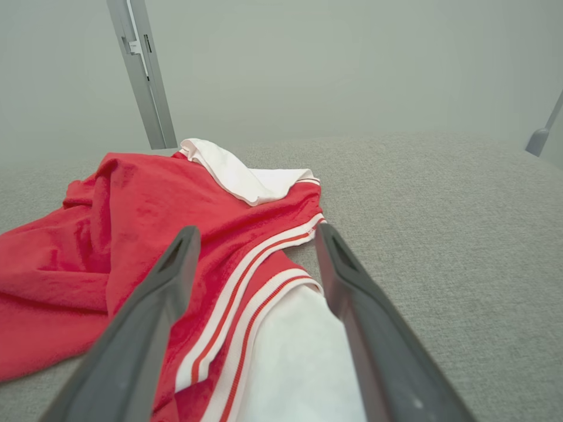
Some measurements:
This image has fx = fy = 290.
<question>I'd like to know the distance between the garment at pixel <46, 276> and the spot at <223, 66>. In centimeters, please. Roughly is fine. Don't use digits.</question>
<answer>fifty-nine centimetres</answer>
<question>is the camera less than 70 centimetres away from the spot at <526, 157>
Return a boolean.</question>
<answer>true</answer>
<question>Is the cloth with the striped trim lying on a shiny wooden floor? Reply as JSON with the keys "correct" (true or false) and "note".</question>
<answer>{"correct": false, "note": "The cloth is lying on a grey, speckled, matte surface, not shiny wood."}</answer>
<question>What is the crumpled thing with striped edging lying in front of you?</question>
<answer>It is a piece of fabric that looks like a garment.</answer>
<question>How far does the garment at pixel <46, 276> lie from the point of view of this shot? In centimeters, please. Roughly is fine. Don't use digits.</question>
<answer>seventeen centimetres</answer>
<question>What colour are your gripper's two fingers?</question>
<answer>Dark grey</answer>
